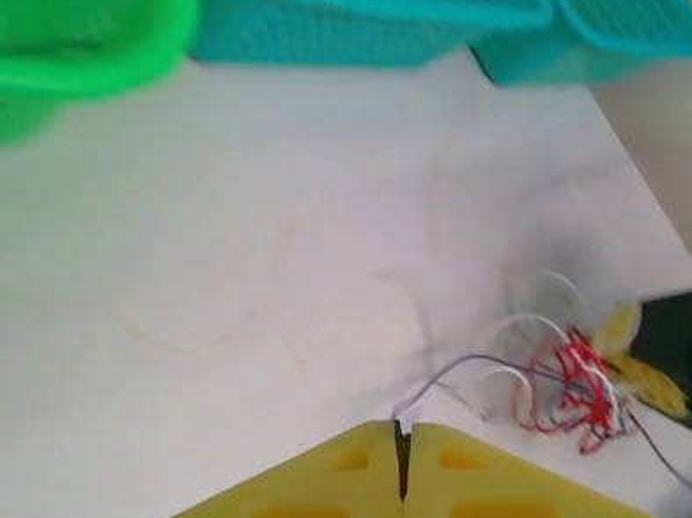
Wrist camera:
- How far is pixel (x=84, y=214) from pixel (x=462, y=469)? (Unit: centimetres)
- Estimated: 28.4 cm.
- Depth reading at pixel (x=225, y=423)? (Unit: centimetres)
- The depth is 32.0 cm.
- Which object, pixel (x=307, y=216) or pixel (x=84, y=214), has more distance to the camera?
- That's pixel (x=307, y=216).
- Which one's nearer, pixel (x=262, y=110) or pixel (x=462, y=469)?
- That's pixel (x=462, y=469).
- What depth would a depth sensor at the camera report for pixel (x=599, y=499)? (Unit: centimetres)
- 7.1 cm.
